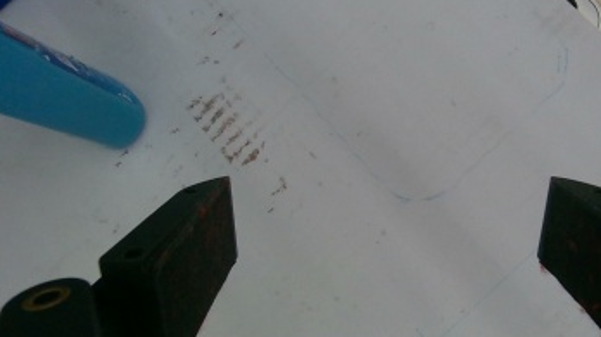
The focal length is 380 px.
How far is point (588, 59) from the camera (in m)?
0.295
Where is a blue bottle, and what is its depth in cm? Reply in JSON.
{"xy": [45, 90], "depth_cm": 22.1}
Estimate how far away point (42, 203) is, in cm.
30.3
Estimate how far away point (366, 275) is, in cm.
27.9
